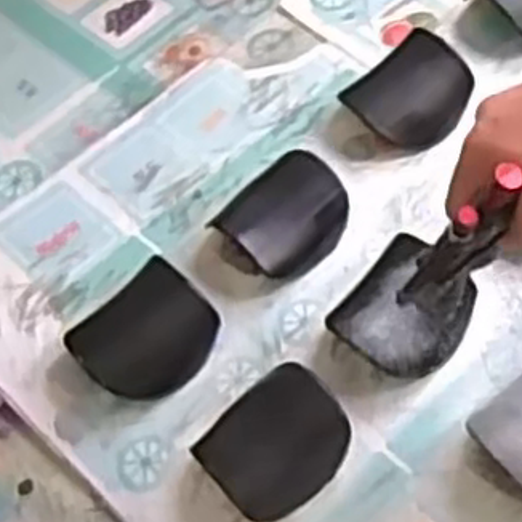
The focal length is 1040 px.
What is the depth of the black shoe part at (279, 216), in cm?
76.2
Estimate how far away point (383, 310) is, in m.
0.697
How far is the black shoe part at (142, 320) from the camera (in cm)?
72.2
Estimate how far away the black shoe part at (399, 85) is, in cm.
81.4
